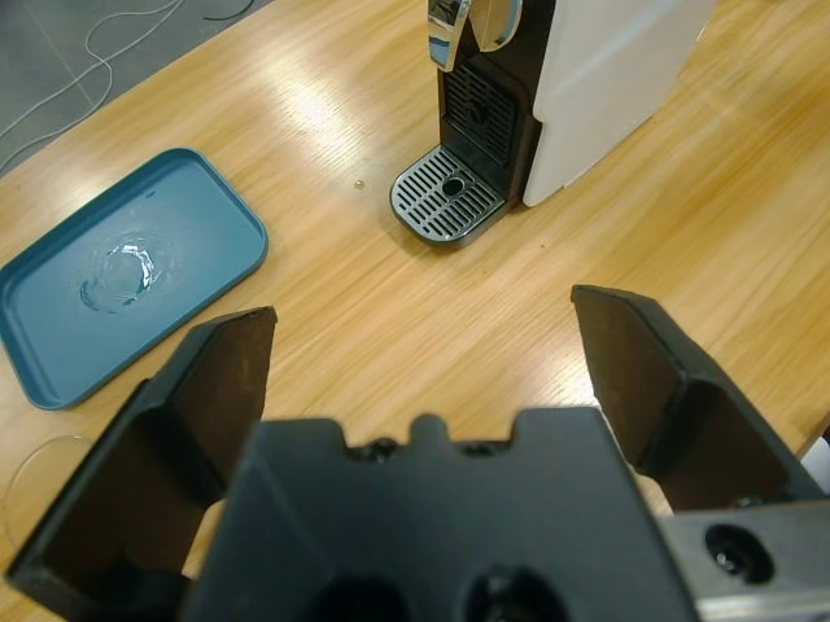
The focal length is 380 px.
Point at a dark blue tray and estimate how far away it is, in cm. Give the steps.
Location: (157, 246)
Endpoints: (10, 357), (231, 190)
Apparent size = √((231 - 10)² + (357 - 190)²) = 277 px
Real size ≈ 24.0 cm
Depth = focal length · real size / apparent size = 380 · 24.0 / 277 = 32.9 cm
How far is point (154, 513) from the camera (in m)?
0.072
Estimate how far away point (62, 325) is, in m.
0.336
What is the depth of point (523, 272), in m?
0.328
